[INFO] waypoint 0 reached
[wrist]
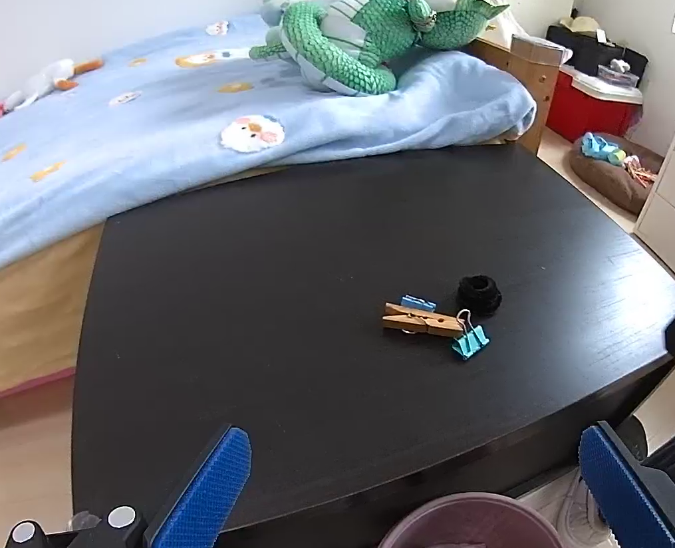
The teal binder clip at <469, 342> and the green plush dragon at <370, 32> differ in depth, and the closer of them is the teal binder clip.
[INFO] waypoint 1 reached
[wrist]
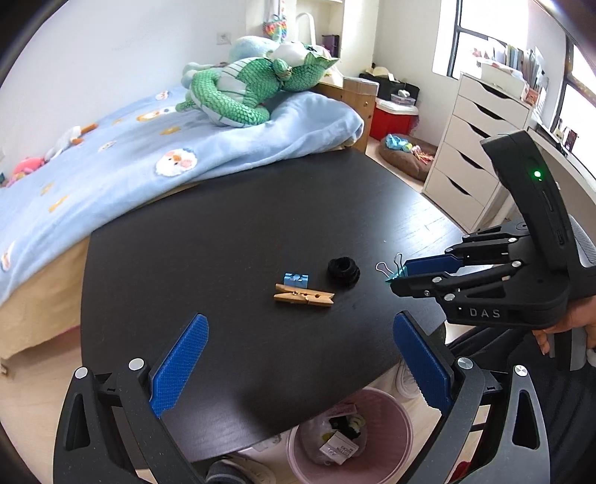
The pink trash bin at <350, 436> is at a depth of 38.9 centimeters.
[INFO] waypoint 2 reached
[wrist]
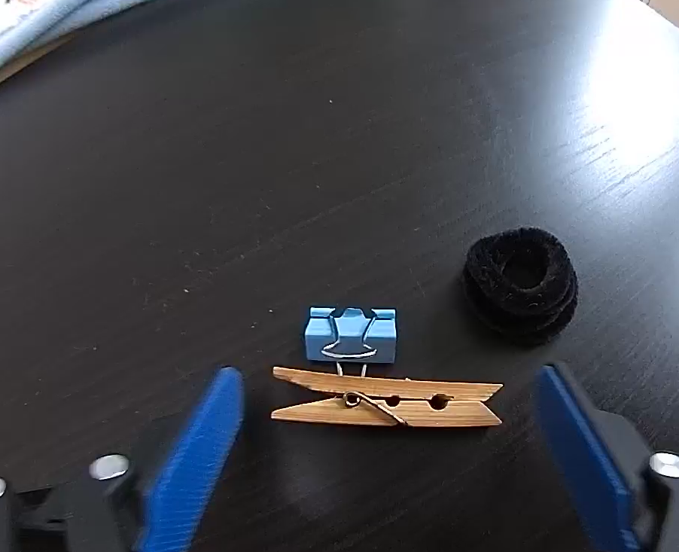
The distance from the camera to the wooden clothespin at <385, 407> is 11.6 centimeters.
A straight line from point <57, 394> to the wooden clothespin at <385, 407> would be 11.0 centimeters long.
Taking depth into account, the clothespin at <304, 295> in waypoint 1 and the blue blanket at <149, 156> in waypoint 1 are 42.6 centimeters apart.
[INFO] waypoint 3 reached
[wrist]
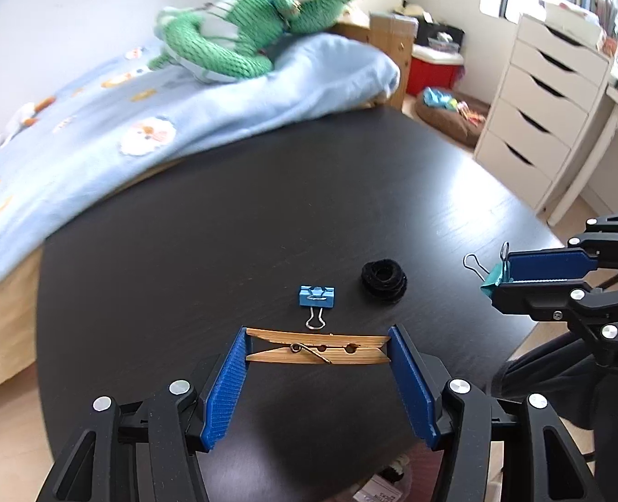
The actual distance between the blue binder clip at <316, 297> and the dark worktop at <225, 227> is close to 11.8 centimeters.
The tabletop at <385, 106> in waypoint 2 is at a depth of 18.3 centimeters.
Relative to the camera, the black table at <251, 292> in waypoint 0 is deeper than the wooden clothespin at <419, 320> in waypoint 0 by 5.1 centimeters.
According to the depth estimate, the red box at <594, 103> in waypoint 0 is 129.0 centimeters from the camera.
